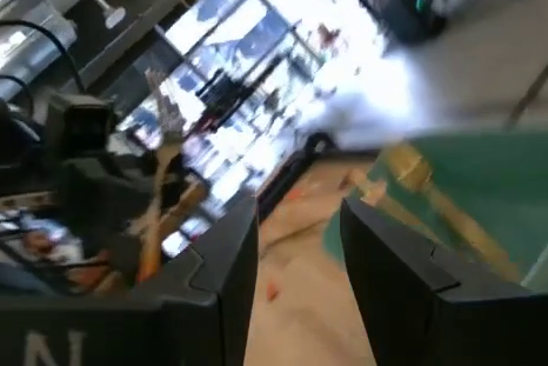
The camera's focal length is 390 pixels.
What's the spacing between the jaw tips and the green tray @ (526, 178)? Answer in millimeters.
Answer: 254 mm
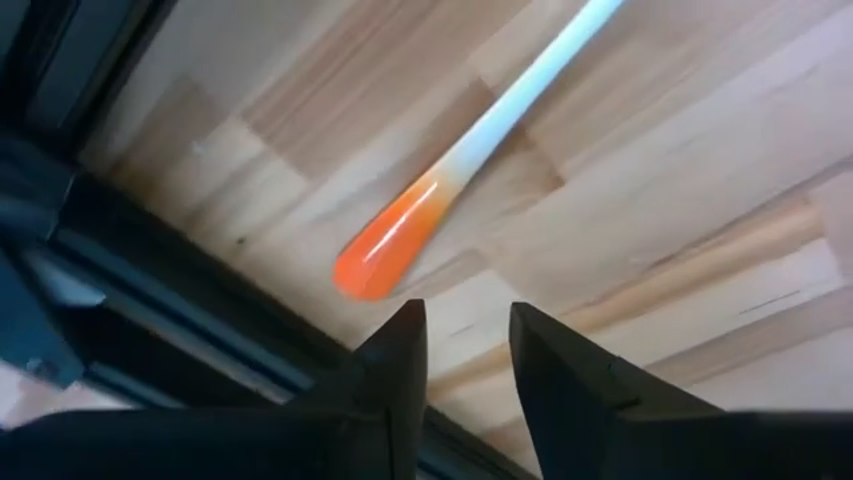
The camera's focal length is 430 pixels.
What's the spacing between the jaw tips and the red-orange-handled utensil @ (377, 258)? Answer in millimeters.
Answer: 41 mm
